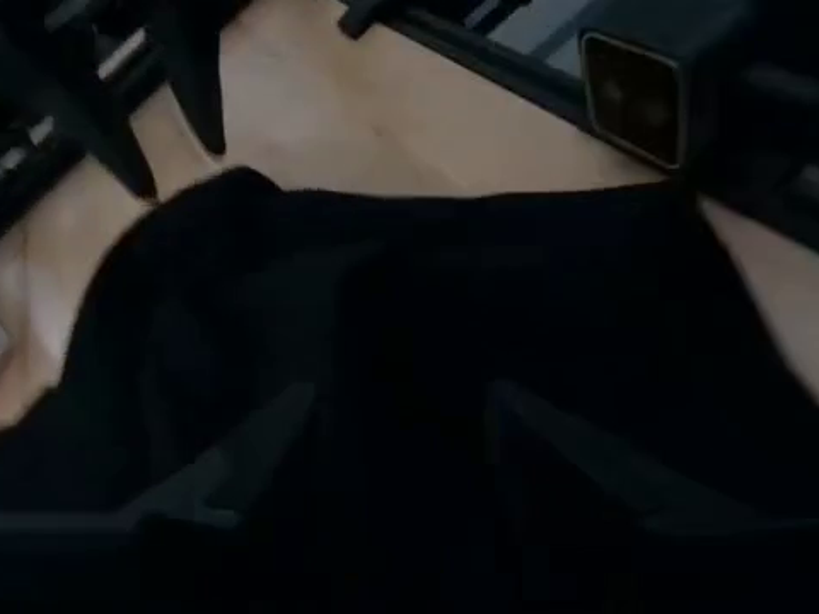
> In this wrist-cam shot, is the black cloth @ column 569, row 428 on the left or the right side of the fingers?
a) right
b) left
a) right
